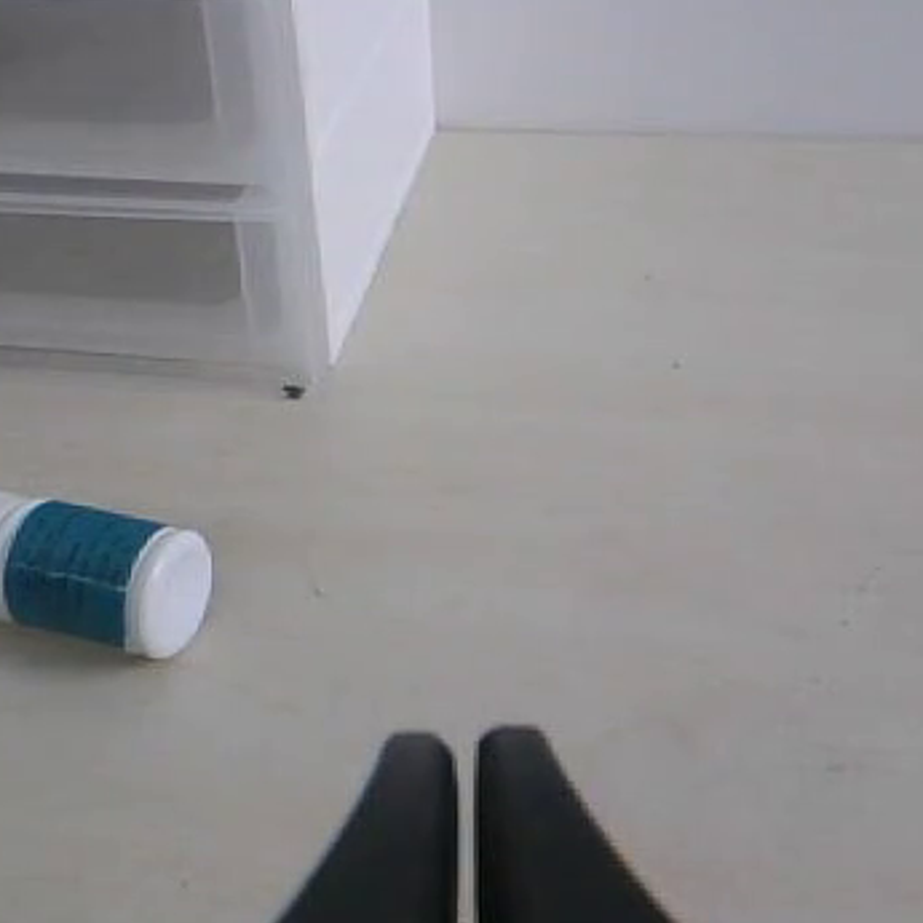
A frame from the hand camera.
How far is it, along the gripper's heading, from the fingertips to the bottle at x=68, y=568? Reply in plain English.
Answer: Looks like 0.228 m.
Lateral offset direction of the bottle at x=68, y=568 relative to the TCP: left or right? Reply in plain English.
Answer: From what I can see, left.
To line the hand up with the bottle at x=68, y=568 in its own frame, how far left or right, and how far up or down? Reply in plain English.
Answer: You'd move 0.106 m to the left and 0.079 m down.
